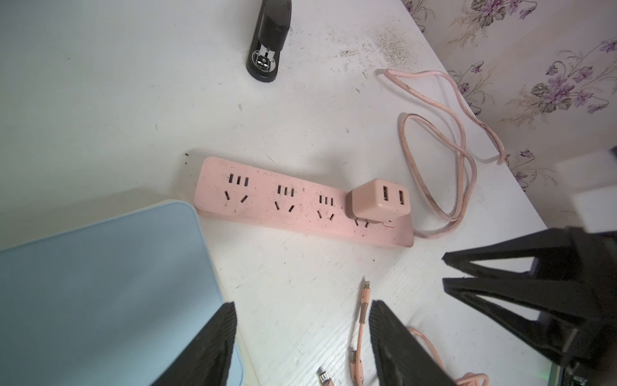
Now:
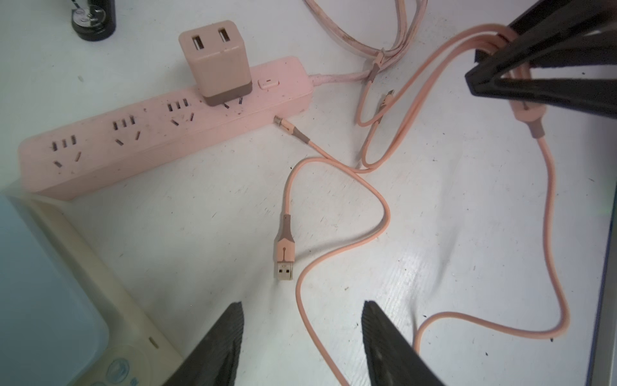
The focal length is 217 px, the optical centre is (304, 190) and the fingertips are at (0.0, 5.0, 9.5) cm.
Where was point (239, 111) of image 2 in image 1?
[363, 233]
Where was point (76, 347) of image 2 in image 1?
out of view
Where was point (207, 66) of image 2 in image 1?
[380, 210]
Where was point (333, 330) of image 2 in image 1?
out of view
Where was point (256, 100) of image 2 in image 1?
[376, 231]
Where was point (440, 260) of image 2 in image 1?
out of view
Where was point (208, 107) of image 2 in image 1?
[345, 216]
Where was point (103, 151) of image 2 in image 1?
[263, 206]
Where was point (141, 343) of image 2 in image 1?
out of view
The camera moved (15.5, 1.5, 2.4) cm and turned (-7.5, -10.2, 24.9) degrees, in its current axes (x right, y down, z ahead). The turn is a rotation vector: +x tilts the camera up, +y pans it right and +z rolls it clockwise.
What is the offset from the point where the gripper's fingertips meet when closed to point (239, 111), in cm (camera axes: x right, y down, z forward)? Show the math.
Match in image 1: (363, 233)
Lens distortion: small
With the camera's turn undone = (363, 233) rotated by (7.5, 10.2, -24.9) degrees = (413, 168)
Disparity in x = 413 − 239 = 174 px
Pixels from centre = 413 − 304 = 109 px
Depth = (focal length × move right − pixels from centre × move ahead) ÷ disparity = (217 × 15.5 − 109 × 2.4) ÷ 174 = (3363.5 − 261.6) ÷ 174 = 3101.9 ÷ 174 = 17.8 cm
Right of the camera ≈ -5.4 cm
Down from the camera ≈ -6.0 cm
Offset = (right, down, depth) − fingertips = (-5.4, -6.0, 17.8) − (0.0, 5.0, 9.5) = (-5.4, -11.0, 8.3) cm
Between the fingers? no
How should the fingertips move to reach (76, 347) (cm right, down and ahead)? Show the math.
Match in image 1: out of view, so can't triangulate
Depth ≈ 12.5 cm
Right of the camera ≈ -13.2 cm
Down from the camera ≈ 8.5 cm
Offset = (right, down, depth) − fingertips = (-13.2, 8.5, 12.5) − (0.0, 5.0, 9.5) = (-13.2, 3.5, 3.0) cm
Between the fingers? no
